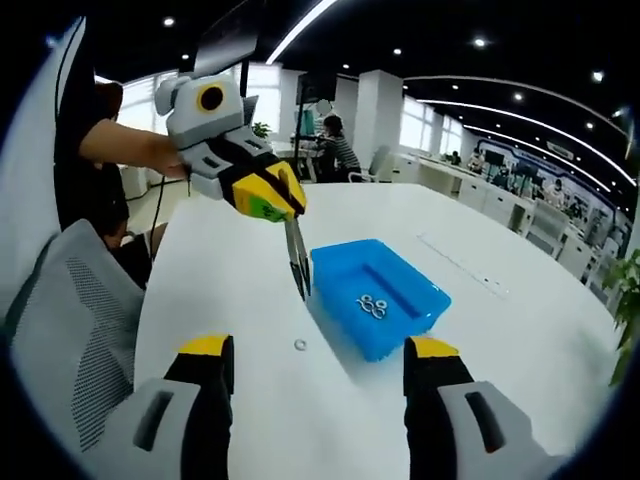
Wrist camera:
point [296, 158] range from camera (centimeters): 189
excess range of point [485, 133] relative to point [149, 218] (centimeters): 245
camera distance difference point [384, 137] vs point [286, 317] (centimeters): 359
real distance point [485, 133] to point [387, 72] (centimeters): 416
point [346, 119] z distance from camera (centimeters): 417
